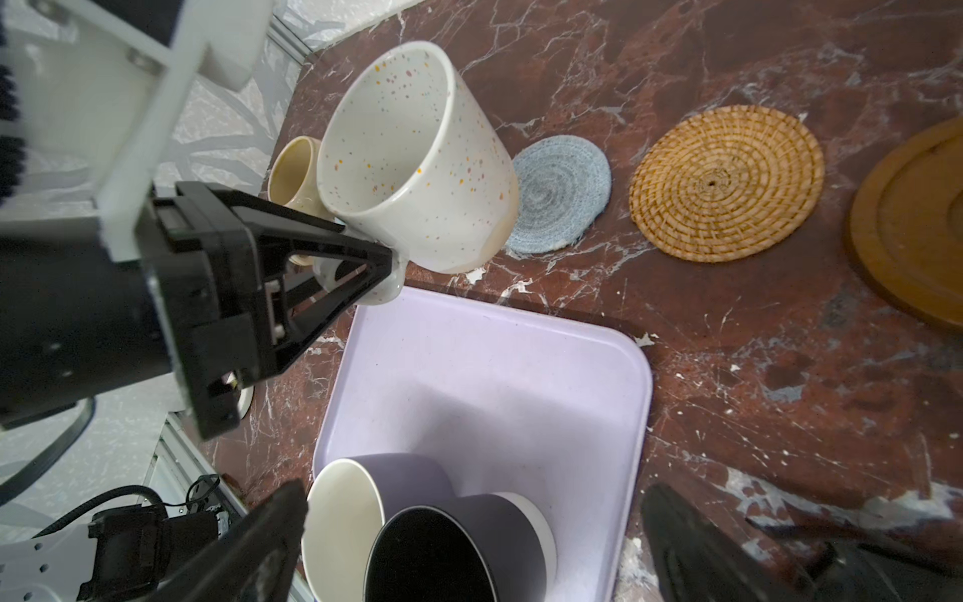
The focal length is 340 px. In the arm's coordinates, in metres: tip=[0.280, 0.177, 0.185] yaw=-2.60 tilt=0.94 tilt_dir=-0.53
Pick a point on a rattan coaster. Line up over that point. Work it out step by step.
Rattan coaster: pixel (727, 180)
Where the gripper would land: (605, 452)
Offset right in the image ≈ 0.101 m
Offset up in the image ≈ 0.162 m
Image right, in the arm's axes = (cos(yaw), sin(yaw)) = (cos(-2.60), sin(-2.60)) = (-0.857, -0.516)
Image up, in the arm's axes = (-sin(yaw), cos(yaw)) = (0.516, -0.857)
Move = offset right × image right + offset up × image up = 0.101 × (-0.857, -0.516) + 0.162 × (0.516, -0.857) = (-0.003, -0.191) m
Goal = tip + move = (0.280, 0.177) + (-0.003, -0.191) = (0.277, -0.014) m
Distance to move = √((-0.003)² + (-0.191)²) = 0.191 m
Lined up already (within 0.02 m)? 0.191 ≥ 0.02, so no
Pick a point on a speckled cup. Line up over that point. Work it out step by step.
Speckled cup: pixel (416, 174)
Where the gripper would land: (605, 452)
Offset right in the image ≈ -0.024 m
Offset up in the image ≈ 0.111 m
Image right, in the arm's axes = (cos(yaw), sin(yaw)) = (cos(-2.60), sin(-2.60)) = (-0.857, -0.516)
Image up, in the arm's axes = (-sin(yaw), cos(yaw)) = (0.516, -0.857)
Move = offset right × image right + offset up × image up = -0.024 × (-0.857, -0.516) + 0.111 × (0.516, -0.857) = (0.078, -0.083) m
Goal = tip + move = (0.280, 0.177) + (0.078, -0.083) = (0.358, 0.094) m
Distance to move = √(0.078² + (-0.083)²) = 0.114 m
Lined up already (within 0.02 m)? 0.114 ≥ 0.02, so no
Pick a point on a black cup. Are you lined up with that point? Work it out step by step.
Black cup: pixel (486, 544)
Where the gripper would land: (605, 452)
Offset right in the image ≈ -0.040 m
Offset up in the image ≈ -0.034 m
Image right, in the arm's axes = (cos(yaw), sin(yaw)) = (cos(-2.60), sin(-2.60)) = (-0.857, -0.516)
Image up, in the arm's axes = (-sin(yaw), cos(yaw)) = (0.516, -0.857)
Move = offset right × image right + offset up × image up = -0.040 × (-0.857, -0.516) + (-0.034) × (0.516, -0.857) = (0.017, 0.050) m
Goal = tip + move = (0.280, 0.177) + (0.017, 0.050) = (0.297, 0.227) m
Distance to move = √(0.017² + 0.050²) = 0.053 m
Lined up (within 0.02 m)? 0.053 ≥ 0.02, so no
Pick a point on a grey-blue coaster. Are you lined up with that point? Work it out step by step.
Grey-blue coaster: pixel (563, 170)
Where the gripper would land: (605, 452)
Offset right in the image ≈ -0.006 m
Offset up in the image ≈ 0.216 m
Image right, in the arm's axes = (cos(yaw), sin(yaw)) = (cos(-2.60), sin(-2.60)) = (-0.857, -0.516)
Image up, in the arm's axes = (-sin(yaw), cos(yaw)) = (0.516, -0.857)
Move = offset right × image right + offset up × image up = -0.006 × (-0.857, -0.516) + 0.216 × (0.516, -0.857) = (0.117, -0.182) m
Goal = tip + move = (0.280, 0.177) + (0.117, -0.182) = (0.397, -0.005) m
Distance to move = √(0.117² + (-0.182)²) = 0.216 m
Lined up (within 0.02 m)? 0.216 ≥ 0.02, so no
